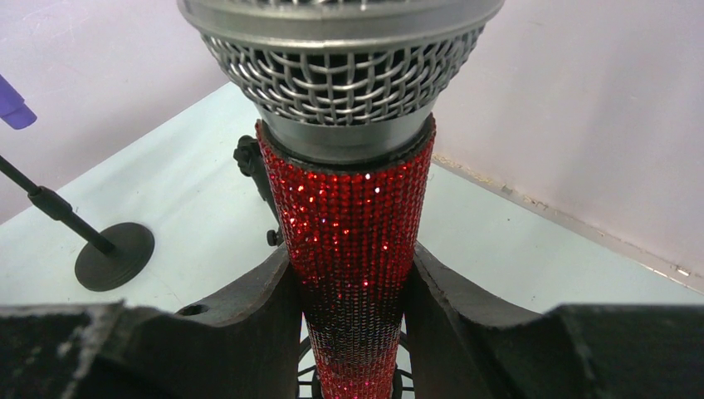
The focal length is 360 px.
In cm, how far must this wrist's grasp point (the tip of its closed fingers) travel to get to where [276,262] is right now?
4.6

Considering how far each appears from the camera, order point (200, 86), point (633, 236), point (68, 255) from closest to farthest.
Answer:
point (633, 236) < point (68, 255) < point (200, 86)

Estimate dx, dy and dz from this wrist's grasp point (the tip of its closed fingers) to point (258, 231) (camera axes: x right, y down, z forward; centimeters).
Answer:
(-14.0, 2.7, 37.2)

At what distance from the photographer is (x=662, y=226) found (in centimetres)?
40.0

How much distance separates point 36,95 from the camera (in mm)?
609

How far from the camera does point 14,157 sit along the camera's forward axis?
0.63m

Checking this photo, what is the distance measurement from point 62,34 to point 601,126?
0.81 m

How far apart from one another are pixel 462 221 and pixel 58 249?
2.013 feet

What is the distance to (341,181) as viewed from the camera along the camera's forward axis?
0.07 meters

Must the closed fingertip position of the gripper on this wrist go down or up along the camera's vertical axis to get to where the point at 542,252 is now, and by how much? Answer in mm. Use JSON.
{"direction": "down", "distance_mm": 46}

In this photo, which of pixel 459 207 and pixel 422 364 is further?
pixel 459 207

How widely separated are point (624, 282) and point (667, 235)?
72mm

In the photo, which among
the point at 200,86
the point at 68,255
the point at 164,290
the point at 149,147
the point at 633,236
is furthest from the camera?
the point at 200,86

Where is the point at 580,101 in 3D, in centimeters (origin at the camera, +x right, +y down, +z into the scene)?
(23.6, -10.3, 37.0)

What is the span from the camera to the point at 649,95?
1.064 ft

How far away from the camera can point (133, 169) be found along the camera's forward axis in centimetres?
65.2

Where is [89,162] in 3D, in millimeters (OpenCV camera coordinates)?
(-539, -78, 717)

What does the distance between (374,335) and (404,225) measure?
0.05 metres

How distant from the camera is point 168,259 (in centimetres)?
51.1

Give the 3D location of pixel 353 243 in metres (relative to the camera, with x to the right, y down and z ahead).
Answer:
(0.000, 0.010, 0.083)

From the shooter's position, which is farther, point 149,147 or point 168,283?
point 149,147

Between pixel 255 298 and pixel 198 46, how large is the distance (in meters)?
0.84

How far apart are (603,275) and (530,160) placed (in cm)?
16.1

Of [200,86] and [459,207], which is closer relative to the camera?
[459,207]

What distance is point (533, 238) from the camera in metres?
0.45

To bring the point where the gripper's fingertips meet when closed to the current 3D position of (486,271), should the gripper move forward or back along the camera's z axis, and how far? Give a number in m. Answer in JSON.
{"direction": "forward", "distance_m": 0.285}

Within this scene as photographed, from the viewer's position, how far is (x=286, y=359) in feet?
0.28
